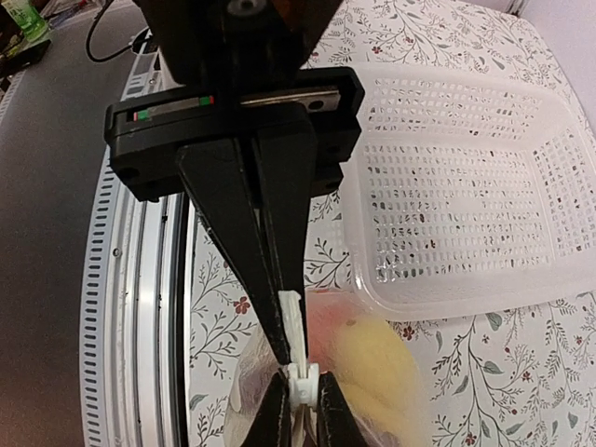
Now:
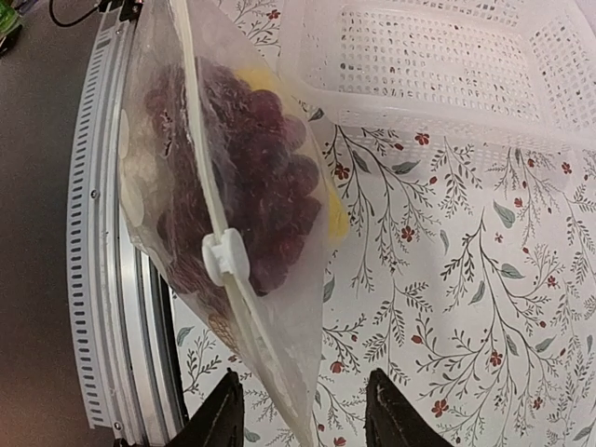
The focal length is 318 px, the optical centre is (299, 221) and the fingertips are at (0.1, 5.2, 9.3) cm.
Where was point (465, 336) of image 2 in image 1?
[446, 420]
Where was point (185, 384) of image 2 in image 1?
[193, 442]
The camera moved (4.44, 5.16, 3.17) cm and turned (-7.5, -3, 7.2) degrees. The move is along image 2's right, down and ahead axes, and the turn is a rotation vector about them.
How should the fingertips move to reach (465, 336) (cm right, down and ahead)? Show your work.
Match in image 1: (446, 420)
Lens distortion: too large to triangulate
Depth by eye ≈ 26.8 cm
Right of the camera ≈ 16.2 cm
Down from the camera ≈ 11.3 cm
Offset = (right, down, depth) - fingertips = (16.2, 11.3, 26.8) - (0.1, 5.2, 9.3) = (16.1, 6.1, 17.5) cm
Between the fingers? no
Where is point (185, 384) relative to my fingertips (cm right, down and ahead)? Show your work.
Match in image 1: (193, 442)
Lens distortion: significant, but it mostly cancels in the depth
Corrected for the turn = (193, 442) rotated by (7.5, 3, -7.2) degrees = (242, 392)
Parallax in x = 242 - 185 = 57 px
Pixels from centre = 242 - 299 = -57 px
Depth = (focal length × move right - pixels from centre × move ahead) / parallax = (318 × 4.44 - (-57) × 3.17) / 57 = (1411.92 - (-180.69)) / 57 = 1592.61 / 57 = 27.9 cm
Right of the camera ≈ -11.5 cm
Down from the camera ≈ 16.5 cm
Offset = (right, down, depth) - fingertips = (-11.5, 16.5, 27.9) - (0.1, 5.2, 9.3) = (-11.6, 11.3, 18.6) cm
Between the fingers? no
